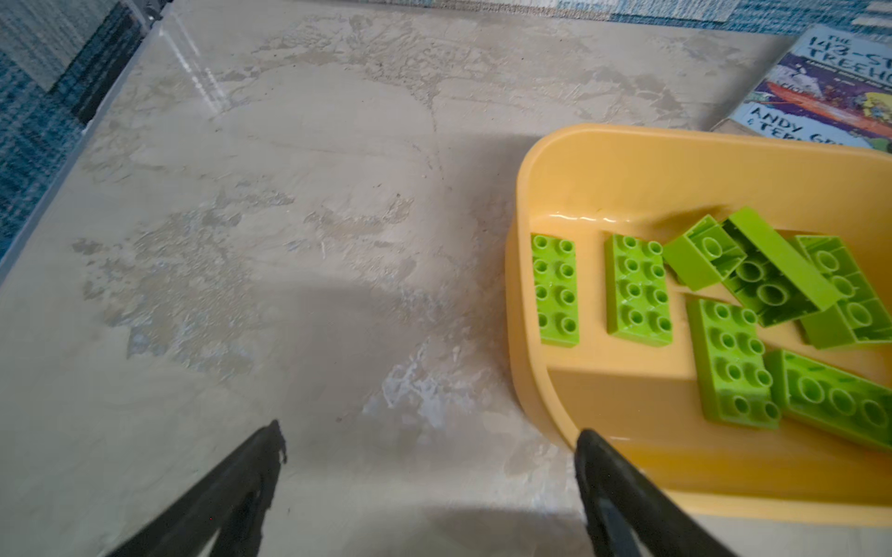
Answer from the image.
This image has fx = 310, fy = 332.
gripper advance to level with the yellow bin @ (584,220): 14.1 cm
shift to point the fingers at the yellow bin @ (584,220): Right 10.3 cm and up 2.1 cm
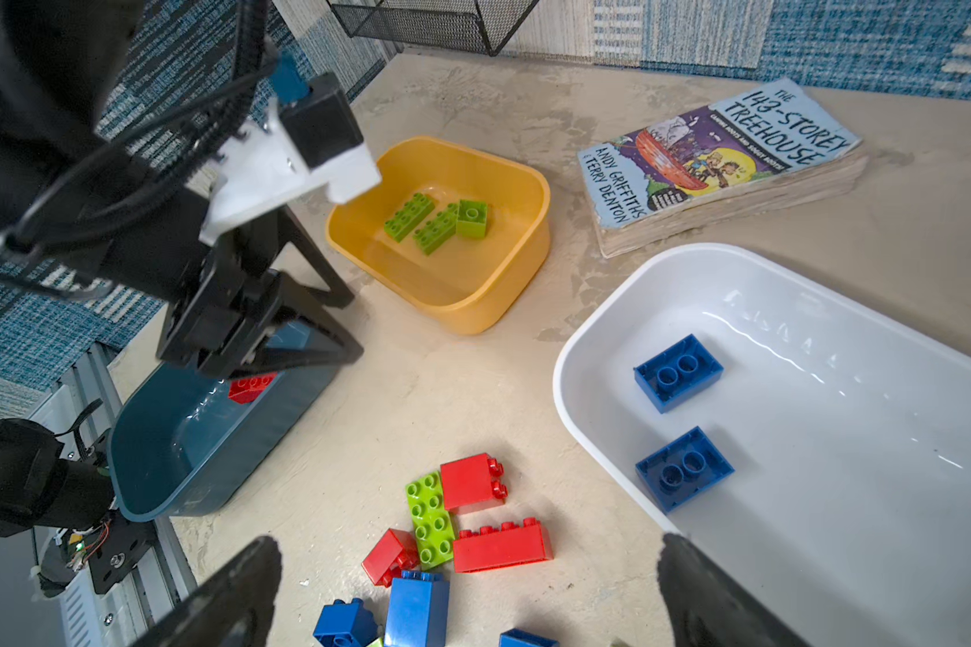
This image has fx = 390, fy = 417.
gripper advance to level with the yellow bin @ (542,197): 32.4 cm
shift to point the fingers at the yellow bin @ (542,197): Right 6.5 cm and up 3.9 cm
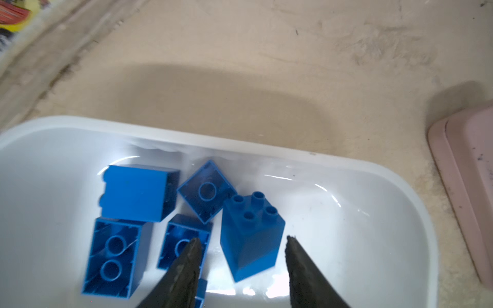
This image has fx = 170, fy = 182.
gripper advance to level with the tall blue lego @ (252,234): 0.5 cm
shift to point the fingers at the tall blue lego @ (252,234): Right 0.4 cm and up 0.6 cm
